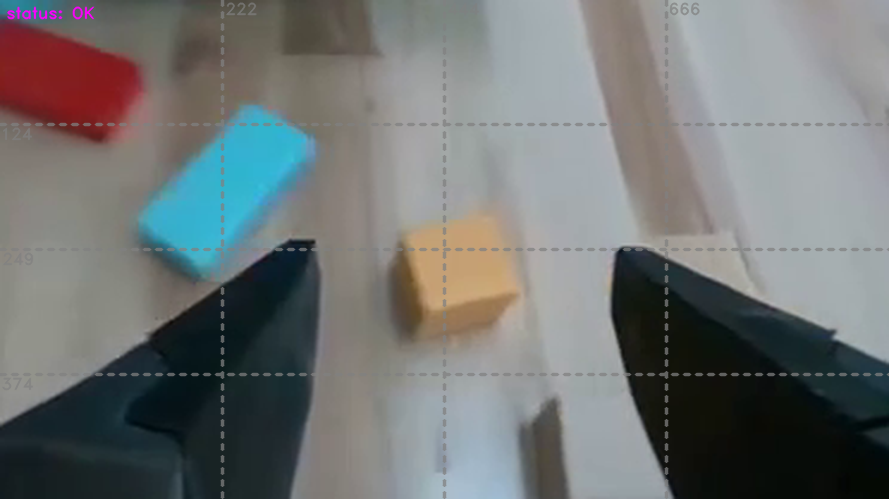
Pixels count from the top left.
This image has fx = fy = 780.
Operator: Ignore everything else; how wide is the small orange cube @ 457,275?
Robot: The small orange cube @ 457,275: about 4.2 cm.
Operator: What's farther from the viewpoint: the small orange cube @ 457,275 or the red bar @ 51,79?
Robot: The red bar is more distant.
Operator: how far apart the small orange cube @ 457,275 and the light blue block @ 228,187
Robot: I'd say 8.4 cm.
